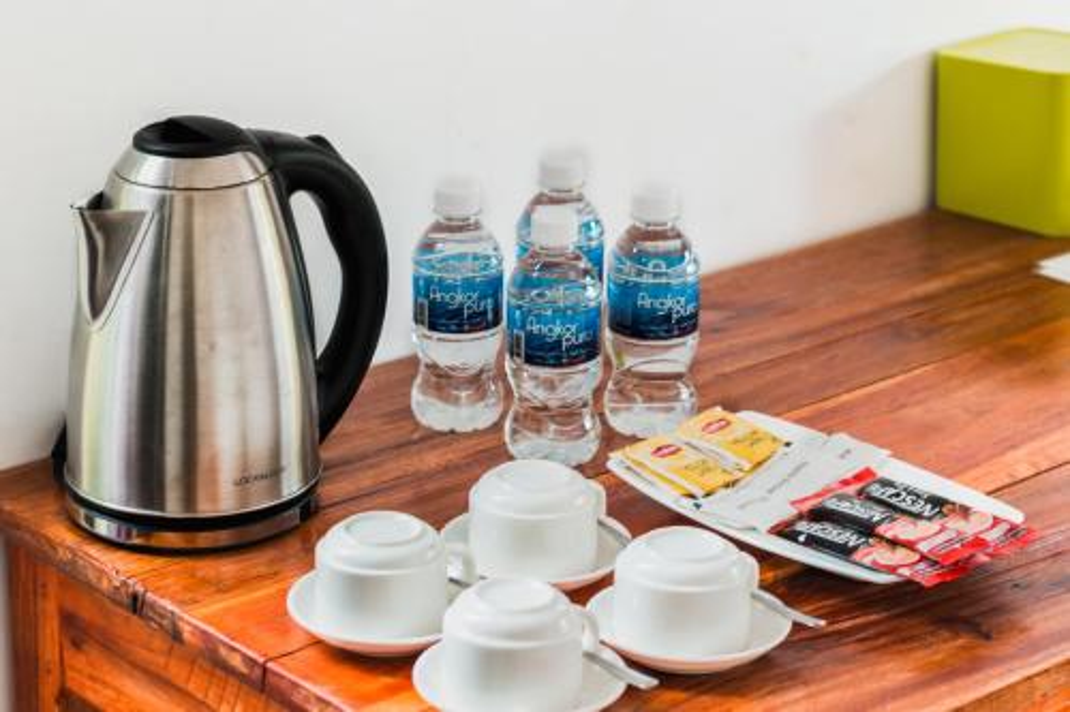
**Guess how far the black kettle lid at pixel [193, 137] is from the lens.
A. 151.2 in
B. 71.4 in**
B

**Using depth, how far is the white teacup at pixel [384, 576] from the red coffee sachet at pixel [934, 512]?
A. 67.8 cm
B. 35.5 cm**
B

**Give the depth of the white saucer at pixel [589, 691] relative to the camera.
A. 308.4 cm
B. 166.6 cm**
B

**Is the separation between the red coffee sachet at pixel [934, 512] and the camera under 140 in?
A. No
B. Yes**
B

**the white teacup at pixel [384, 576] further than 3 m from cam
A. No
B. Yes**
A

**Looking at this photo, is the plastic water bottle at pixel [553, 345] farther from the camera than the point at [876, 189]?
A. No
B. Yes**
A

